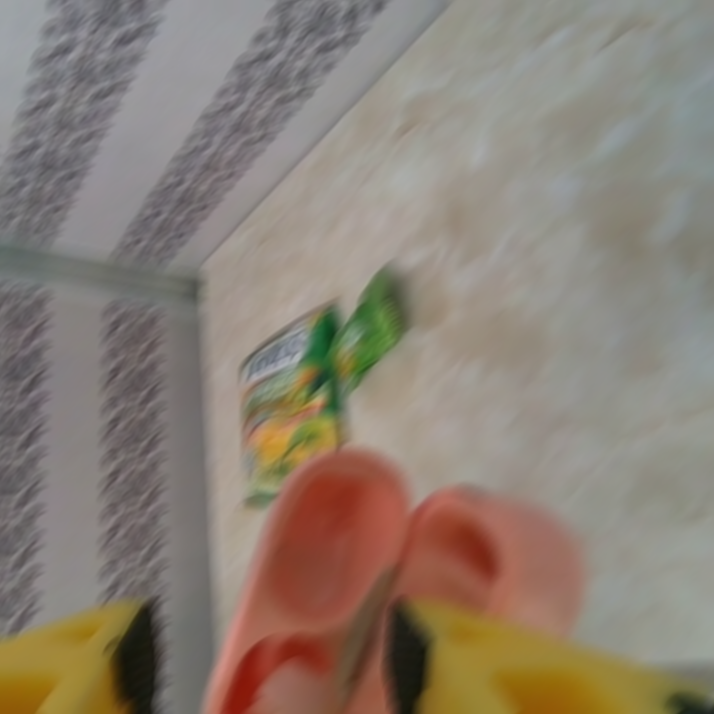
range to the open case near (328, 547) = 4 inches.
